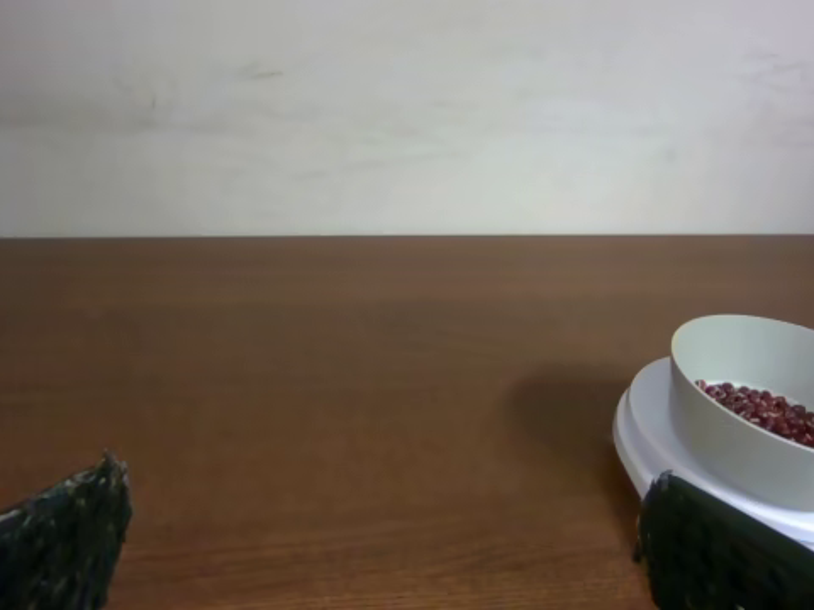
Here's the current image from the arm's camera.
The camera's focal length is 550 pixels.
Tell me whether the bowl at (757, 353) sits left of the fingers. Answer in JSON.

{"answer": false}

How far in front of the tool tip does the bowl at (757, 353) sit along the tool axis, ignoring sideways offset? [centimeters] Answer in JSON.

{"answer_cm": 22.5}

